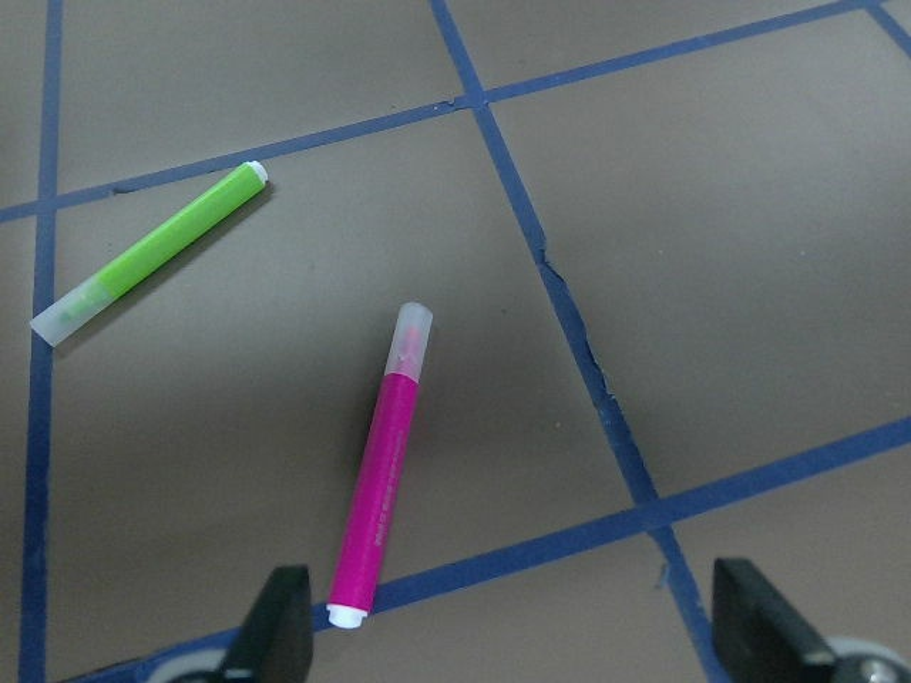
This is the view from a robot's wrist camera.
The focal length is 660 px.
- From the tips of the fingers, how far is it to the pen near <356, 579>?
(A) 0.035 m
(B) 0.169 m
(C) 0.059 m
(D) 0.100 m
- (D)
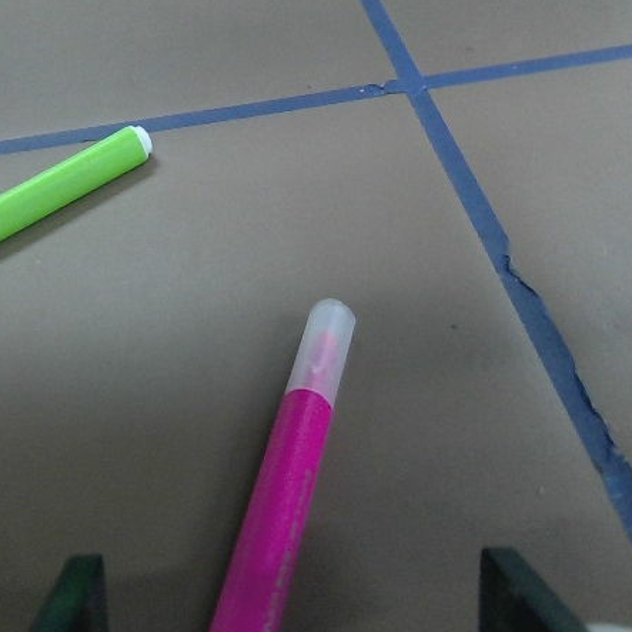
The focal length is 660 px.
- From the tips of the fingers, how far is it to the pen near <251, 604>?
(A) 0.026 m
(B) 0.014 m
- (B)
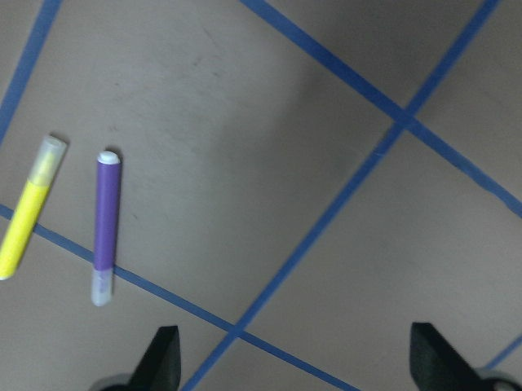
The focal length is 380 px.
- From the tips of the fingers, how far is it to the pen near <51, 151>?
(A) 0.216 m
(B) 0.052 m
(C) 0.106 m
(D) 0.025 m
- (A)
